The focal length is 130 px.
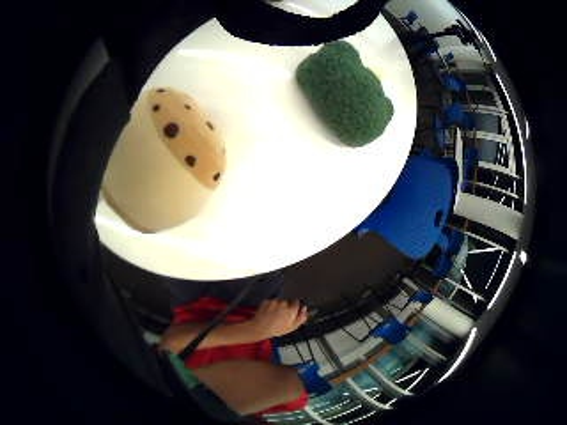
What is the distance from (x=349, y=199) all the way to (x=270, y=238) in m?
0.154

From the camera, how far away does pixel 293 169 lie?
6.97 inches

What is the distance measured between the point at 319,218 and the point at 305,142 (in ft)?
0.394

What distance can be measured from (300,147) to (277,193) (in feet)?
0.230

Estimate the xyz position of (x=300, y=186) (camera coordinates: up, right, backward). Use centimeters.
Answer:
(2.5, 1.8, -18.8)

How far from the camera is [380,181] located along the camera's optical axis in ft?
0.812

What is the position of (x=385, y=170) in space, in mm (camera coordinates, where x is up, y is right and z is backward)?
(74, 214, -247)

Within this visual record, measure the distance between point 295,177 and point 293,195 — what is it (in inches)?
0.98

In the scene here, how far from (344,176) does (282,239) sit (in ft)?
0.475

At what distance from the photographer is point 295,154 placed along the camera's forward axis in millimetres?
173

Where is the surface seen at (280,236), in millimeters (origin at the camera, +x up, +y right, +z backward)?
(-48, -10, -197)

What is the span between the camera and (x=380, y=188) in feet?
0.829

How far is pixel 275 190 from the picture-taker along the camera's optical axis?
176mm

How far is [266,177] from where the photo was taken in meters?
0.167

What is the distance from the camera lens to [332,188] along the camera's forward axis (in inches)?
8.18

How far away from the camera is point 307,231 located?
21.3 cm

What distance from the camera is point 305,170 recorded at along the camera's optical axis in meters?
0.184
